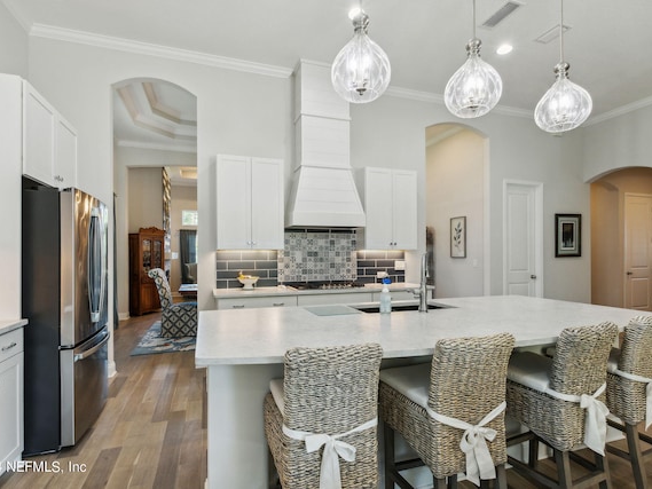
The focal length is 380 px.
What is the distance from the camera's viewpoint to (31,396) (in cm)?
235

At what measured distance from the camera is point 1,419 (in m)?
2.10

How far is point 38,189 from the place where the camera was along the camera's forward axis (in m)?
2.42

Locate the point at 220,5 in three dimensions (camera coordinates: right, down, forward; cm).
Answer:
(-91, -206, 323)

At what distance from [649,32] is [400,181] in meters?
2.72

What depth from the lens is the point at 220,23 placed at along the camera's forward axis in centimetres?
350

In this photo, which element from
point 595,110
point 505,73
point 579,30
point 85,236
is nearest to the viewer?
point 85,236

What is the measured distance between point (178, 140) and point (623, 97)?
7019 millimetres

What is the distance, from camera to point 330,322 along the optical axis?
2105 millimetres

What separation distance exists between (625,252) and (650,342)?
20.0ft

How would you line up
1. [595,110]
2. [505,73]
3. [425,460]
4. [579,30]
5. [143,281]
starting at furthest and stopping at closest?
[143,281] > [595,110] > [505,73] > [579,30] > [425,460]

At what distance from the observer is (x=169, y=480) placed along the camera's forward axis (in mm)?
2134

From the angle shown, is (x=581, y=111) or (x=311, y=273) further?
(x=311, y=273)

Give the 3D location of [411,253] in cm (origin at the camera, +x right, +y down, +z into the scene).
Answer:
(113, 12, 494)

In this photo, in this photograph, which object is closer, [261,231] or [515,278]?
[261,231]

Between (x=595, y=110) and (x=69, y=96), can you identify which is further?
(x=595, y=110)

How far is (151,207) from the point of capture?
8.12 meters

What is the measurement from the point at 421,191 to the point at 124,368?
13.6ft

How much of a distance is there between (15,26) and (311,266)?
358cm

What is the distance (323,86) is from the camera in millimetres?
4250

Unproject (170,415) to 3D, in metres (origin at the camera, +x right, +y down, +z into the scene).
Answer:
(-1.23, 1.35, 2.97)

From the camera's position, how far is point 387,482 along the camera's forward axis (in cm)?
187

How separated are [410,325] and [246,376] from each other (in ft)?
2.90
